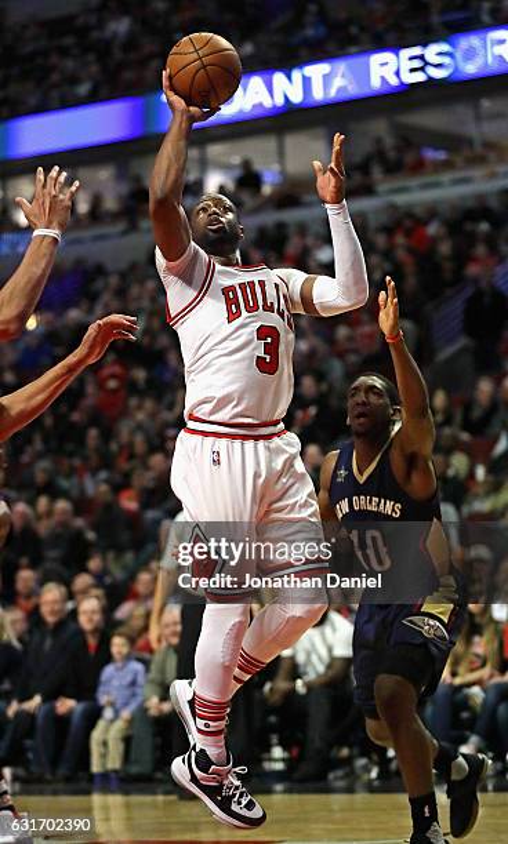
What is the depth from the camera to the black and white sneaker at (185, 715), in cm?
610.5
